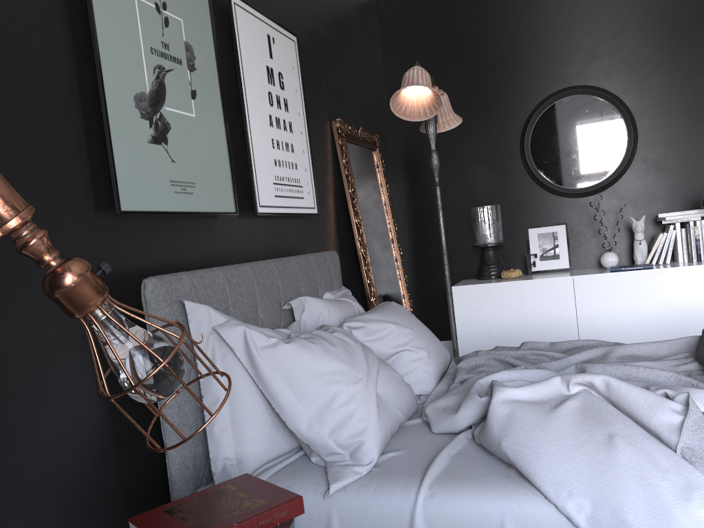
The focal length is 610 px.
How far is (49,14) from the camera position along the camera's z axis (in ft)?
6.28

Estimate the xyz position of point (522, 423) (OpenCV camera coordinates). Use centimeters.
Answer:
(52, 45, 187)

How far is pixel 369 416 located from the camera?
207 cm

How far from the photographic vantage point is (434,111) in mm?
3743

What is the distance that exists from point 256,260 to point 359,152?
1853 millimetres

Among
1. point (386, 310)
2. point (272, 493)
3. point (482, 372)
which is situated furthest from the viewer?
point (386, 310)

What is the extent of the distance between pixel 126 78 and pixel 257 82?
104cm

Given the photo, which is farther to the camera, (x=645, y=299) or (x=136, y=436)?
(x=645, y=299)

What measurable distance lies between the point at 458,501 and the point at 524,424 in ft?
1.02

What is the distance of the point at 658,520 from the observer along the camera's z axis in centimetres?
153

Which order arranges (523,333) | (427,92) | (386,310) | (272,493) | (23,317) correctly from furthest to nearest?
(523,333) → (427,92) → (386,310) → (23,317) → (272,493)

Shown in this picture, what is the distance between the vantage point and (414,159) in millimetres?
5592

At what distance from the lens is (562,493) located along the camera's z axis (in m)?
1.66

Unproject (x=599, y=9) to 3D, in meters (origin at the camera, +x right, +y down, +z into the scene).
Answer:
(2.02, -2.17, 4.97)

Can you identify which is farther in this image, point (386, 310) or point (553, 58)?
point (553, 58)

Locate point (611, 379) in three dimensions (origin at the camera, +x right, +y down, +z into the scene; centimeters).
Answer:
(82, 33, 192)

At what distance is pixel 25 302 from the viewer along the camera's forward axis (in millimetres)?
1729

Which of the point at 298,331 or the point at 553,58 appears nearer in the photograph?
the point at 298,331

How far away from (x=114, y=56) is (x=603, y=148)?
4129mm

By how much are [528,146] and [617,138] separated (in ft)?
2.29

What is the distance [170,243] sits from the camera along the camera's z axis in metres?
2.38

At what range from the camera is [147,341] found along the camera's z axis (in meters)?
0.97

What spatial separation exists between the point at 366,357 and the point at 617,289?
2.95 m
